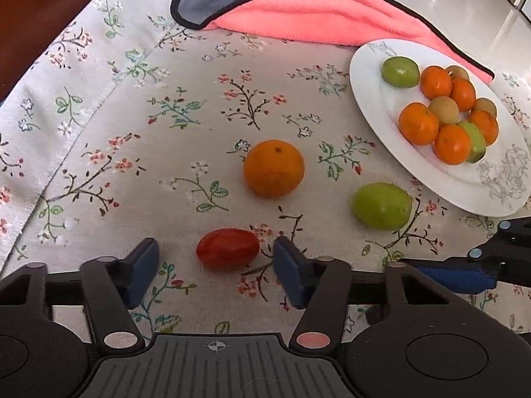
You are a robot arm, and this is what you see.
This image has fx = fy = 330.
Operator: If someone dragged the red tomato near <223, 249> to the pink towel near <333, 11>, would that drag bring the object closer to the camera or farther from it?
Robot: farther
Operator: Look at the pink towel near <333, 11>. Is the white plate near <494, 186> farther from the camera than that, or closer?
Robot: closer
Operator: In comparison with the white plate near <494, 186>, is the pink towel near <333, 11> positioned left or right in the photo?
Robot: left
